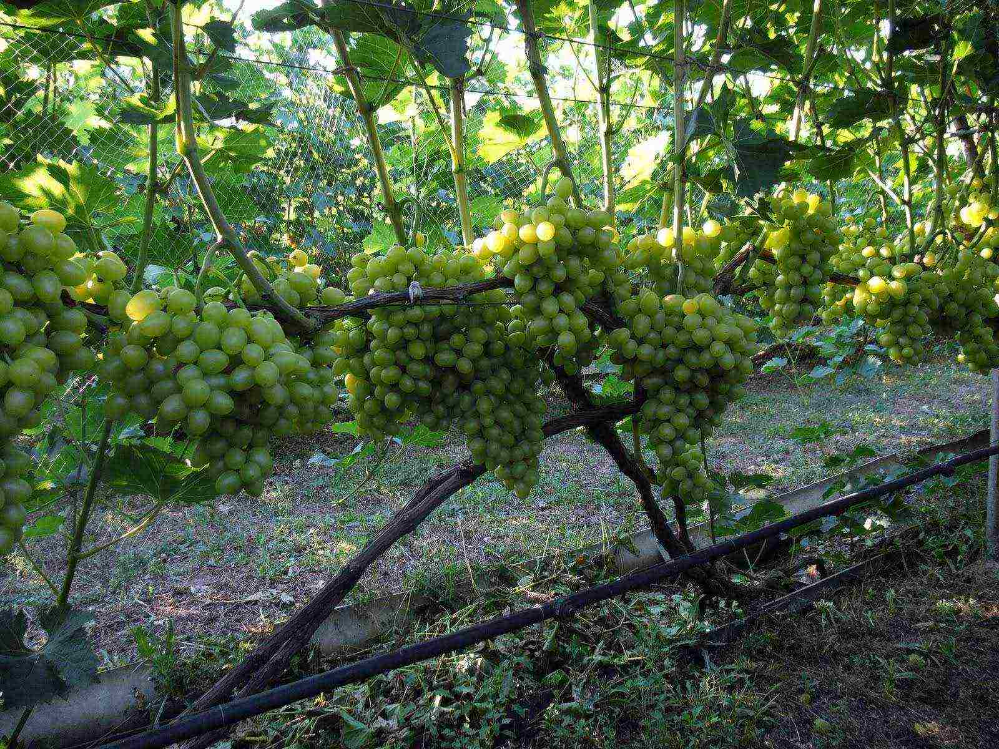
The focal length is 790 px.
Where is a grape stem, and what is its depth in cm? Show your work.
Location: (369, 130)
Edges: (324, 0), (404, 242)
Apparent size = √((404 − 324)² + (242 − 0)²) = 255 px
Physical size ≈ 25.6 cm
Distance = focal length × physical size / apparent size = 790 × 25.6 / 255 = 79.3 cm
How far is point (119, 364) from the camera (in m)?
0.549
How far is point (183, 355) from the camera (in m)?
0.541
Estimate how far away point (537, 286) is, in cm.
75.7
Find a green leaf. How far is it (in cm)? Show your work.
Location: (156, 475)
Edges: (107, 462), (217, 492)
Apparent size = √((217 − 107)² + (492 − 462)²) = 114 px
Physical size ≈ 11.2 cm
Distance = focal length × physical size / apparent size = 790 × 11.2 / 114 = 77.6 cm
